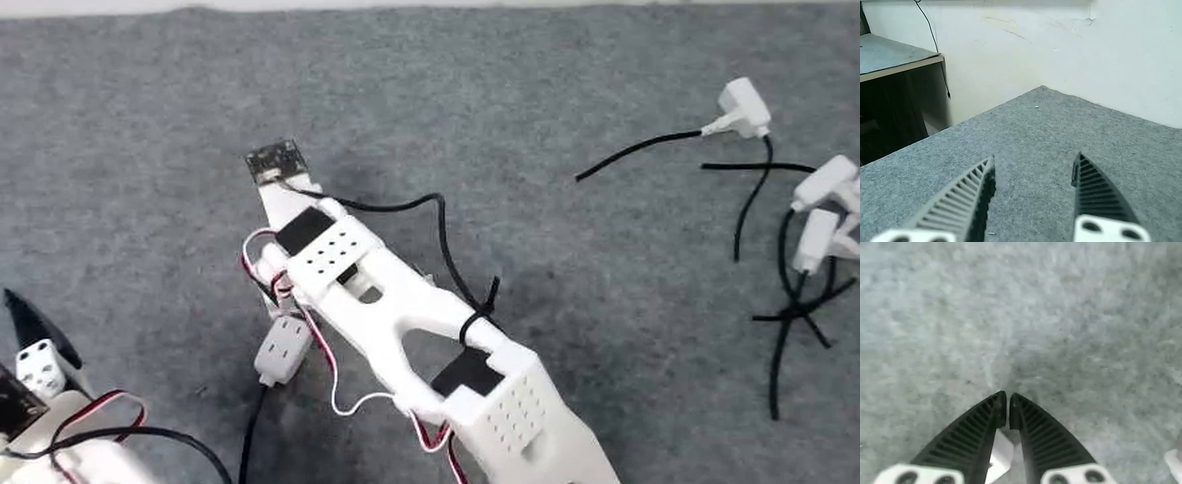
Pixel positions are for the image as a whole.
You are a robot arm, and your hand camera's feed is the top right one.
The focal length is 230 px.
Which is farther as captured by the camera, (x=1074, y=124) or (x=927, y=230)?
(x=1074, y=124)

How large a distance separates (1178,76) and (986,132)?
365mm

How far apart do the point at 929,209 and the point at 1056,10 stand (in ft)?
1.697

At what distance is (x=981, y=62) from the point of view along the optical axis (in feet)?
2.552

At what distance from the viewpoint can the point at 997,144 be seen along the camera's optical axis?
43.2 cm

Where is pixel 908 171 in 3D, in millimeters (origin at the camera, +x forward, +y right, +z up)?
(379, -187, -83)

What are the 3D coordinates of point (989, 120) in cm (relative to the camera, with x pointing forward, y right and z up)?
(52.0, -7.1, 0.3)

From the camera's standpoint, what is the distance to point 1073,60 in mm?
529

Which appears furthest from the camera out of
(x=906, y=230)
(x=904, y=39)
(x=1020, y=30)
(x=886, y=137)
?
(x=886, y=137)

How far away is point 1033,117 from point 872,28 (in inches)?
58.92

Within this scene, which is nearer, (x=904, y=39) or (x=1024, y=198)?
(x=1024, y=198)

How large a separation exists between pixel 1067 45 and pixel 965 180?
1.587 ft

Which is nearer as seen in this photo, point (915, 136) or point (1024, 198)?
point (1024, 198)

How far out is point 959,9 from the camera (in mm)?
745

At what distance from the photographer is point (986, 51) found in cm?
73.6

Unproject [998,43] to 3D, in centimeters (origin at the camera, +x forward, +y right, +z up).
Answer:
(68.1, -6.5, 23.5)

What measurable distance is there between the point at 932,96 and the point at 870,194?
3.098 feet

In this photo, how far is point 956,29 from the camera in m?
0.804

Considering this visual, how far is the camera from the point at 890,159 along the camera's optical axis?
0.410 m

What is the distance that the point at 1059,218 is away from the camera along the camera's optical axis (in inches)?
11.07

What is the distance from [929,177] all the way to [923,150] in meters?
0.085

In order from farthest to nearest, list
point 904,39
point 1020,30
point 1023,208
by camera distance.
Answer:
point 904,39 > point 1020,30 > point 1023,208

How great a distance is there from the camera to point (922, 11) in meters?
0.923
